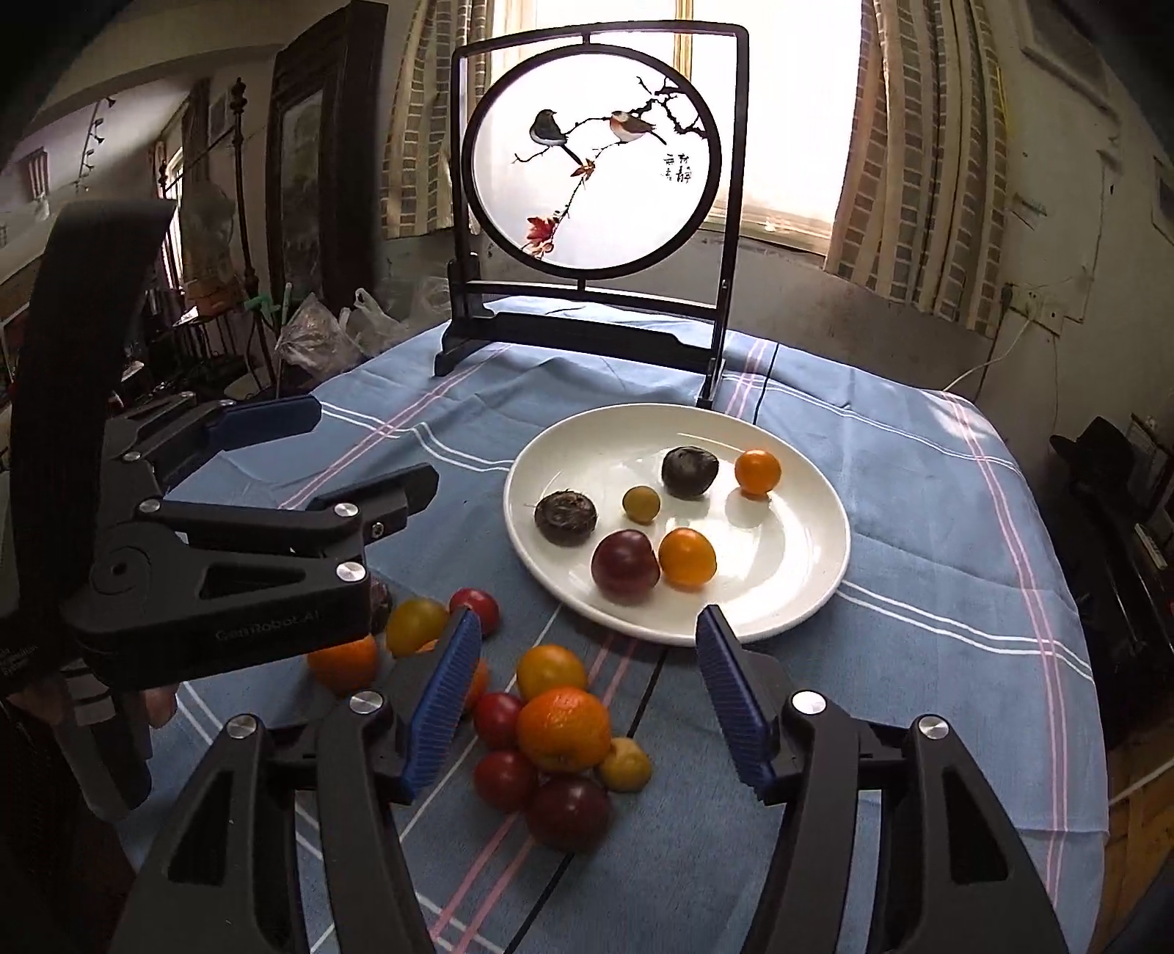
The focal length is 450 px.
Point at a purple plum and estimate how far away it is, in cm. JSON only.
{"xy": [624, 566], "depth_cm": 25.9}
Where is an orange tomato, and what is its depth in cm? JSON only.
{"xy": [687, 559], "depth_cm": 27.3}
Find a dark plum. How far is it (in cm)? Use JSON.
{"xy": [568, 813], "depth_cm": 15.5}
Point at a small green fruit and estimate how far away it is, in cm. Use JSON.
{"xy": [640, 505], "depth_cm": 32.5}
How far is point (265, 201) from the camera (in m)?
1.216
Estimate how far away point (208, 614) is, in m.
0.070
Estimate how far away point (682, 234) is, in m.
0.427
